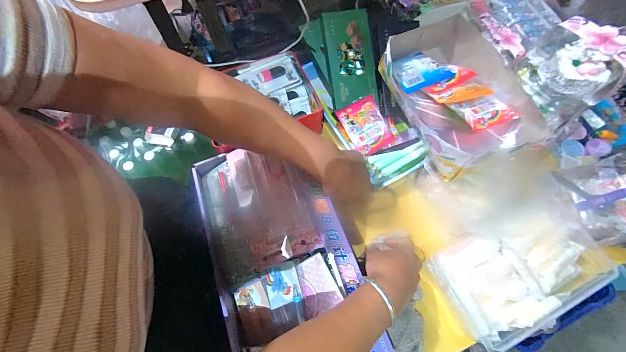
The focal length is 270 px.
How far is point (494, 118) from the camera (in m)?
0.402
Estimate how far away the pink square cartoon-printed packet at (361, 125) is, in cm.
52.3
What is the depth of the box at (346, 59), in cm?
52.0
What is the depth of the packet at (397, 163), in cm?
49.1
